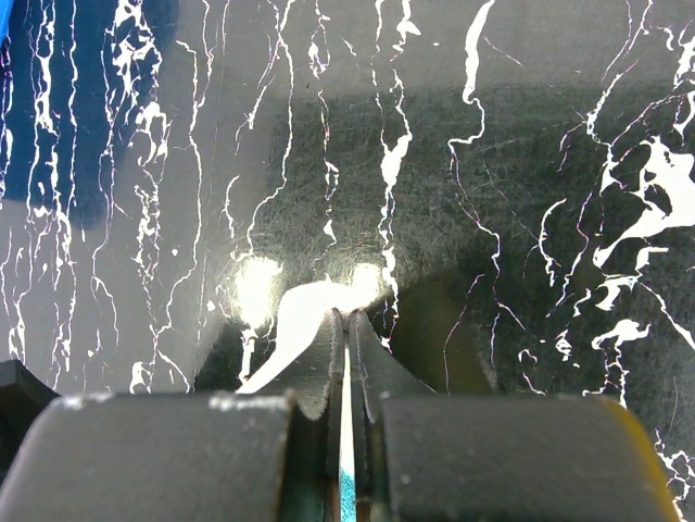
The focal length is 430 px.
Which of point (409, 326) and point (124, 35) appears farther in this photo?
point (124, 35)

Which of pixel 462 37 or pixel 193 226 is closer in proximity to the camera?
pixel 462 37

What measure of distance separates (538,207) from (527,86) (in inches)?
2.26

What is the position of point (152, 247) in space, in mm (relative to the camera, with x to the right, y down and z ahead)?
(-145, -13, 307)

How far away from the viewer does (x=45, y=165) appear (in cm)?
35.9

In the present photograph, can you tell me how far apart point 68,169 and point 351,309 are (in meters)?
0.28

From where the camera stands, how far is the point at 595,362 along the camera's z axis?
191mm

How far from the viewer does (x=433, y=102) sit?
21.9 cm

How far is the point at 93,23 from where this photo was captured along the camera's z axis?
32.8 cm

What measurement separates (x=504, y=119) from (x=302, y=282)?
0.461ft

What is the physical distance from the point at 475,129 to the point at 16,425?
11.08 inches

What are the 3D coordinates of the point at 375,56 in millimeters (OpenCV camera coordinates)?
(13, -115, 232)

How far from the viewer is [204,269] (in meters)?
0.29

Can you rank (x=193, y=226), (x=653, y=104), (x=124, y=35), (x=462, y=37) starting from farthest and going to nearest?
(x=124, y=35) → (x=193, y=226) → (x=462, y=37) → (x=653, y=104)

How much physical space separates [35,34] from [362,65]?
0.31 meters

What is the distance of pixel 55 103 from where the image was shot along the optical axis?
350 mm

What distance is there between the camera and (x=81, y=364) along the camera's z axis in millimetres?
346

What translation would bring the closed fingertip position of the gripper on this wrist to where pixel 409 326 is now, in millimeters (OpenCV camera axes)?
(33, 13, 79)

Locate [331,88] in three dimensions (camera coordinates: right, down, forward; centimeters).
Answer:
(-1.2, -10.1, 24.3)

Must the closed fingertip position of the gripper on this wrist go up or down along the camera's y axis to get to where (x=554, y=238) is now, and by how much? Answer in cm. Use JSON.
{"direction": "up", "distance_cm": 3.2}

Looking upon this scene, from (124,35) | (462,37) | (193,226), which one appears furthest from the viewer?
(124,35)

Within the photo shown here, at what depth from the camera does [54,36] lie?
34.8 centimetres

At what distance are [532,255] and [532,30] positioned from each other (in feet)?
0.35

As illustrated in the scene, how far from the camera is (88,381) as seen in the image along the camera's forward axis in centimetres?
34.3

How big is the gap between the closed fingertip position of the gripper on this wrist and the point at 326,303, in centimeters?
10.1

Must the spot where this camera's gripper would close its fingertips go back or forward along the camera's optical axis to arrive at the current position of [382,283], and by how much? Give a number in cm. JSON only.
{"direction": "forward", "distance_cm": 8.4}

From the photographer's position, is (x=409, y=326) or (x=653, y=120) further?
(x=409, y=326)
